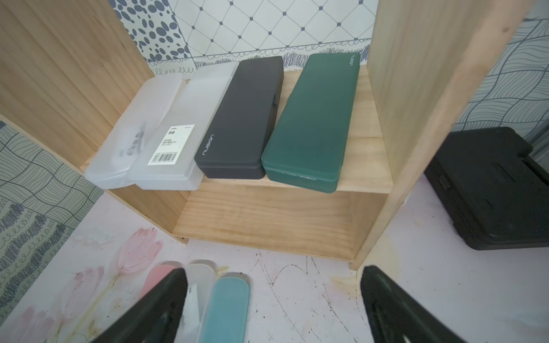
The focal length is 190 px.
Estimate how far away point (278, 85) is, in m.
0.26
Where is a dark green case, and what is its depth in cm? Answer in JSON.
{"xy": [302, 159], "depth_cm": 16.8}
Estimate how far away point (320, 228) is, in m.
0.37
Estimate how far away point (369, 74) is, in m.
0.26
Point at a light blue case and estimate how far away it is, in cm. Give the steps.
Position in the image: (224, 327)
Opposite edges: (208, 308), (247, 314)
Apparent span = sqrt((247 - 208)**2 + (314 - 308)**2) = 39 px
Actual span ~ 7.7 cm
Depth = focal length * actual span / apparent span = 190 * 7.7 / 39 = 37.5 cm
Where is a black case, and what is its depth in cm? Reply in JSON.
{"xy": [227, 157], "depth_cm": 18.1}
